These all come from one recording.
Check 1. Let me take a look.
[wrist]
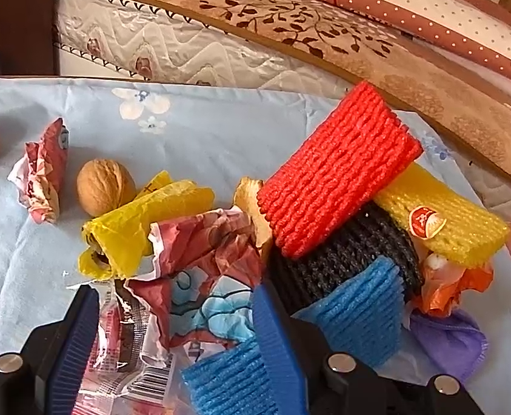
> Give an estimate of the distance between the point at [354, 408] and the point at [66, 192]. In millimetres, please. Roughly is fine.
~207 millimeters
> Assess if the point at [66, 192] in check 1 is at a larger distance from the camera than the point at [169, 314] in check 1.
Yes
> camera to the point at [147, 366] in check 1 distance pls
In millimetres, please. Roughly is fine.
~127 millimeters
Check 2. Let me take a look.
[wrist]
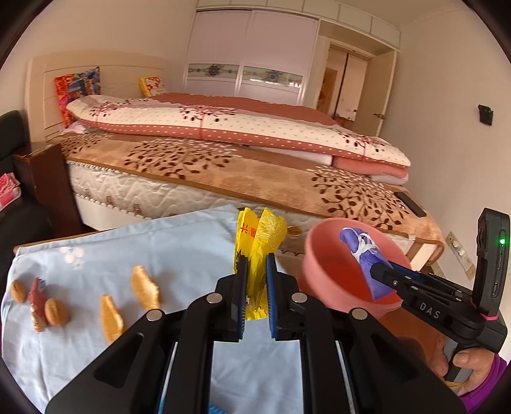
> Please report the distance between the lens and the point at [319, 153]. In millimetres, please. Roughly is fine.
~668 millimeters
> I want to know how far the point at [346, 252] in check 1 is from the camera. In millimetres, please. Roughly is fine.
~180 millimeters
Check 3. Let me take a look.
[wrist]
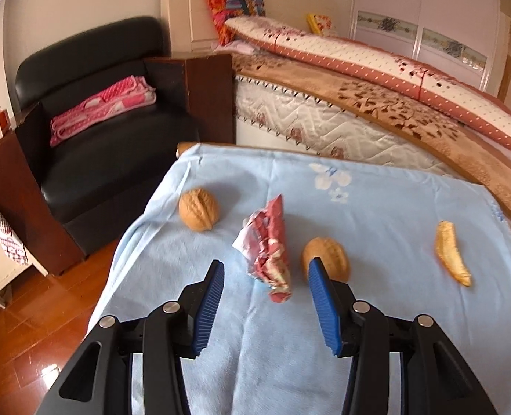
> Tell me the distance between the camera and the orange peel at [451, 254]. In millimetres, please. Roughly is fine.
~155 millimeters
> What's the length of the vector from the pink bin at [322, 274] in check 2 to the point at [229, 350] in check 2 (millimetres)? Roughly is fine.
~153 millimeters
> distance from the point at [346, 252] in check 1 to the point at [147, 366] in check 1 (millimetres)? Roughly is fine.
~107 millimeters
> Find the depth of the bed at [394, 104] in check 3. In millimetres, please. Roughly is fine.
~467 millimeters
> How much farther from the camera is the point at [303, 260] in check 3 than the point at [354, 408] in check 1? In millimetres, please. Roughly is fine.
79 millimeters
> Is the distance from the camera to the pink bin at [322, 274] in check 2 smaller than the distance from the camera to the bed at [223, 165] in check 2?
Yes
